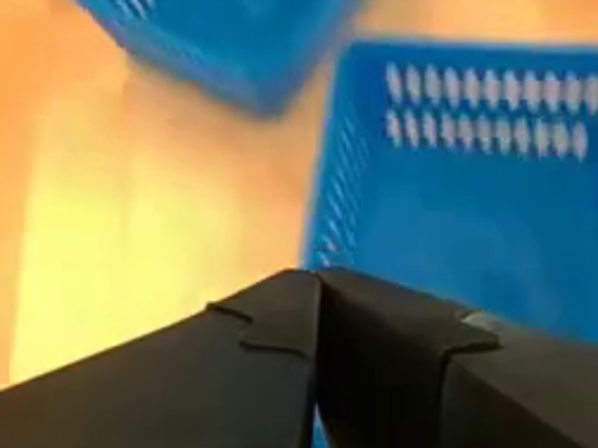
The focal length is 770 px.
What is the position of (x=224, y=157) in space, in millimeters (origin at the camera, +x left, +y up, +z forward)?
(34, 30, 342)

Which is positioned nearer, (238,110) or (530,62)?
(530,62)

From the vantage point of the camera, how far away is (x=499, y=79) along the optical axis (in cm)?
29.1

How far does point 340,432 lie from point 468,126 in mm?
243

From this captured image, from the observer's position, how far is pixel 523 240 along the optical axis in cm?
30.8

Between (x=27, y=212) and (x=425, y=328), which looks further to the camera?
(x=27, y=212)

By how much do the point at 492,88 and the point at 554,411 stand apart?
26.0 centimetres

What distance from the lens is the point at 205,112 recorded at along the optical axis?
354mm

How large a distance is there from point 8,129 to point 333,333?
1.038 feet

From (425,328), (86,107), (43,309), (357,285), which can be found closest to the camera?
(425,328)

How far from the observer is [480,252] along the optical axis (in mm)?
308

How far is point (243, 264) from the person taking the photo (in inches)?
12.54

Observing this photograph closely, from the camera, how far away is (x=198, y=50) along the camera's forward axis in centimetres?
31.5

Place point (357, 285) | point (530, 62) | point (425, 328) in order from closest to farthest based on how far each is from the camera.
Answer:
1. point (425, 328)
2. point (357, 285)
3. point (530, 62)

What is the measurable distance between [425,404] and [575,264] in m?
0.254

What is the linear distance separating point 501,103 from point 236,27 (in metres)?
0.138

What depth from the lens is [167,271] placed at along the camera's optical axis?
0.321m

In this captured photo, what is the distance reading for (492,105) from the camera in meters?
0.303

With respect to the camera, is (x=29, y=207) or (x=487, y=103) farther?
(x=29, y=207)

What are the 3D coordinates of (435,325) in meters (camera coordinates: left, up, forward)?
(-0.012, -0.009, 0.073)

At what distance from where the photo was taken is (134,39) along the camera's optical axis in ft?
1.104

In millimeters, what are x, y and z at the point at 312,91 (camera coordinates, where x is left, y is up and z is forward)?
(-5, 61, 351)

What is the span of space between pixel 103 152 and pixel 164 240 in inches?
2.26
